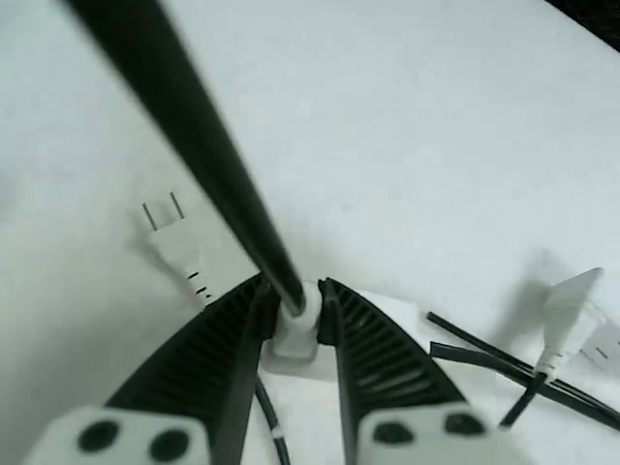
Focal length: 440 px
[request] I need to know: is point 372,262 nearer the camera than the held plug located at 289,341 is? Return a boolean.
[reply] False
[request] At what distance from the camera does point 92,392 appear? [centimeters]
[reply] About 16.9 centimeters from the camera.
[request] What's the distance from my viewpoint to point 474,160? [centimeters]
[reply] Roughly 24.9 centimeters from the viewpoint.
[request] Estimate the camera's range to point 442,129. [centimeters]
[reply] Depth: 25.3 centimeters.
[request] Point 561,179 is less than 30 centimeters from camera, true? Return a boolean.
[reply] True
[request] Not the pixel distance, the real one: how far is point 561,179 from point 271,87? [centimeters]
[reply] Approximately 17.5 centimeters.
